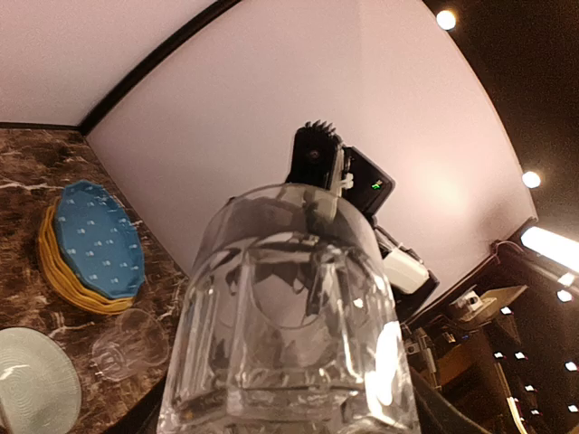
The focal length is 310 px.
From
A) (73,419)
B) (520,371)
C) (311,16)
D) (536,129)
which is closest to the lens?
(73,419)

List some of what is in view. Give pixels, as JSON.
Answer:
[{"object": "glass", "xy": [289, 316]}]

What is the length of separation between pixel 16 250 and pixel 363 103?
30.17 inches

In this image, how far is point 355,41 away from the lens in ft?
2.23

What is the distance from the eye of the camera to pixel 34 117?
0.51 meters

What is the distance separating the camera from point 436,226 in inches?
30.46

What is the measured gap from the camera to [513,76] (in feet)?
6.07

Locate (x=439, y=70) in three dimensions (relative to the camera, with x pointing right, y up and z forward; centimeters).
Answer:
(41.6, 38.9, 68.6)

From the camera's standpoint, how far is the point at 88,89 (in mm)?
595

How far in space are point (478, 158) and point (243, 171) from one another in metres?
0.64

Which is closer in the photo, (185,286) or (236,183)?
(185,286)

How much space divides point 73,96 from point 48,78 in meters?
0.13

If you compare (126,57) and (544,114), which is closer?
(126,57)

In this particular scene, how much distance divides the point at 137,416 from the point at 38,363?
27.4cm

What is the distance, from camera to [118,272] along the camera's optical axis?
434mm

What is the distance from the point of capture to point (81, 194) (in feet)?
1.36

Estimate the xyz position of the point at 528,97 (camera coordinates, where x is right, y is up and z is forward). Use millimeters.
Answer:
(2024, 991, 1848)

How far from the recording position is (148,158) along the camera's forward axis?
746 mm
